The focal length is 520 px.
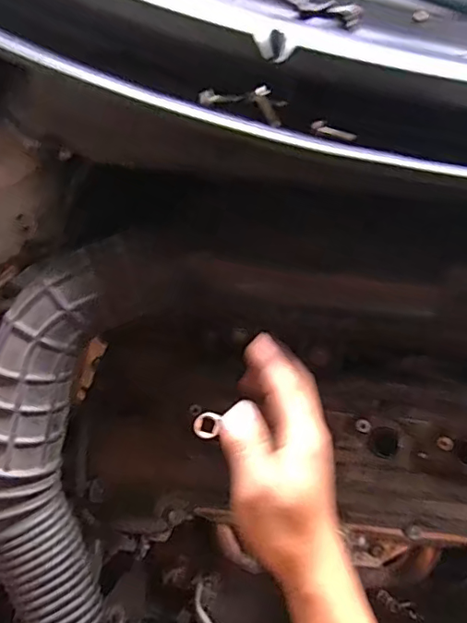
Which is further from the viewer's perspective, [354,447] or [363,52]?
[354,447]

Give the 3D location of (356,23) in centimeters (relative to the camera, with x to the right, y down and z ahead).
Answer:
(9.2, -21.4, 38.6)

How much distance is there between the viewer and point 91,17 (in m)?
0.434

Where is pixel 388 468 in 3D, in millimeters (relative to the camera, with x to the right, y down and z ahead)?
(150, 153, 492)

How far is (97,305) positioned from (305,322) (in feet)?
0.624

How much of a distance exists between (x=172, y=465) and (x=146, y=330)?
0.137 metres

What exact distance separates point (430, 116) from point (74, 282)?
310mm

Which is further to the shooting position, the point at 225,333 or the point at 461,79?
the point at 225,333

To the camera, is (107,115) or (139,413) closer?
(107,115)

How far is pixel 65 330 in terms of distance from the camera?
0.435 metres

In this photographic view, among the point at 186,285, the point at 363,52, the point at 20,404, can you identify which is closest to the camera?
the point at 363,52

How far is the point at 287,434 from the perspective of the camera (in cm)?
34.2

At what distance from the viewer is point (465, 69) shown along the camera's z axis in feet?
1.258

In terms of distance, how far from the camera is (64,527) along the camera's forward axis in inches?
17.32

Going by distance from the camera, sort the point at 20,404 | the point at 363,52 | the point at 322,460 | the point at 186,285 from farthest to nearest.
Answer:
1. the point at 186,285
2. the point at 20,404
3. the point at 363,52
4. the point at 322,460

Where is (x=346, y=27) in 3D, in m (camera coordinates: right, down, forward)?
(0.085, -0.214, 0.390)

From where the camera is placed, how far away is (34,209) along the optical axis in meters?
0.574

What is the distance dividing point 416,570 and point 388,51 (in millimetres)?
540

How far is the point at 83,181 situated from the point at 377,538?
0.510 m

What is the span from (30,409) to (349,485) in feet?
0.970

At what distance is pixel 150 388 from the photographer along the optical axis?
0.487 m

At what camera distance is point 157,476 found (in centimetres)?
50.1

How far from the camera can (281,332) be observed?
0.494 m
